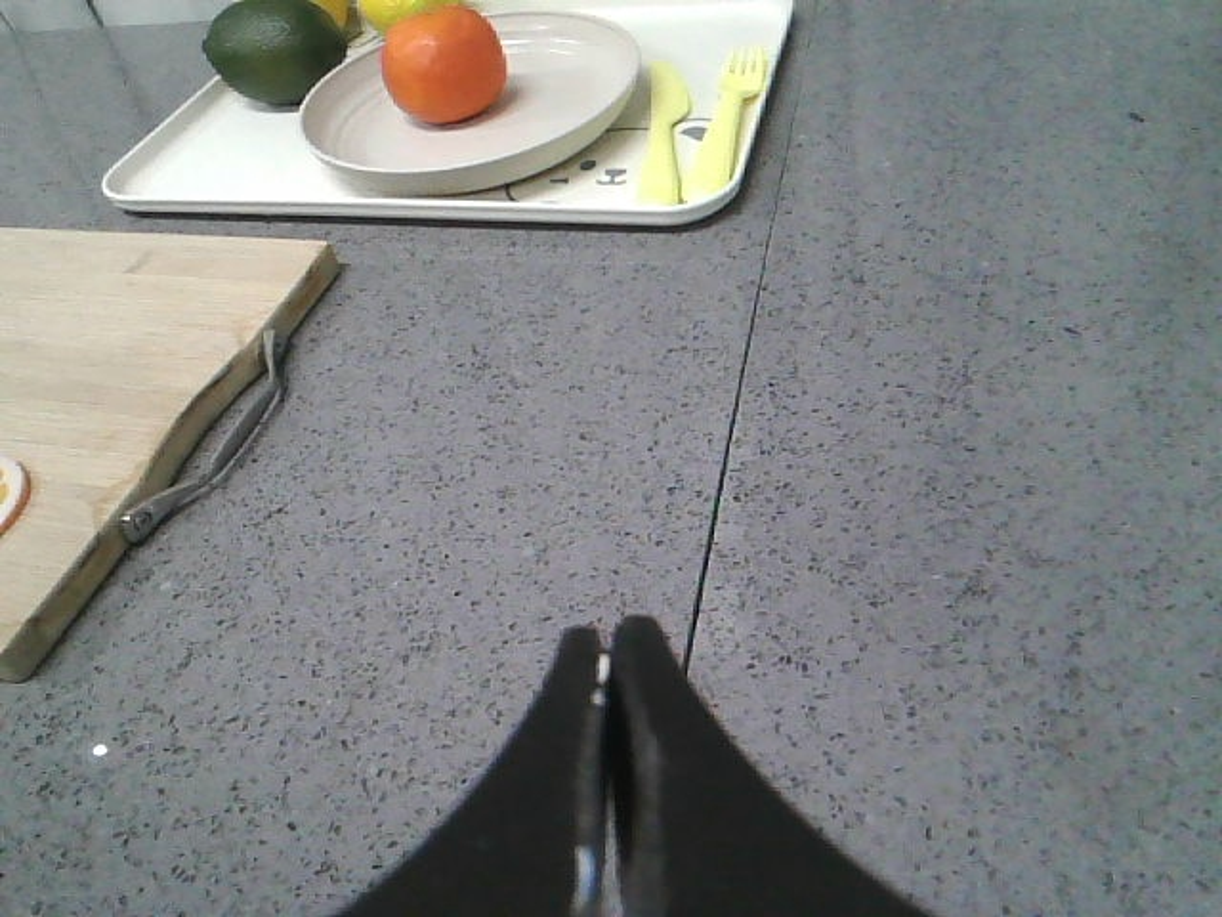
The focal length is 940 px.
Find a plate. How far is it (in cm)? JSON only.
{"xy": [575, 65], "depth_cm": 59.8}
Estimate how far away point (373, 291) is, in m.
0.46
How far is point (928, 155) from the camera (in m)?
0.47
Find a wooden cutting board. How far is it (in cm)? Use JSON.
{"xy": [128, 329], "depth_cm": 43.4}
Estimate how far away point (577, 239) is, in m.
0.47
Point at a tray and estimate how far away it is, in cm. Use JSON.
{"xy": [226, 153], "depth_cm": 57.8}
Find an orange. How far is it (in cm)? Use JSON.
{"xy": [443, 56], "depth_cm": 52.0}
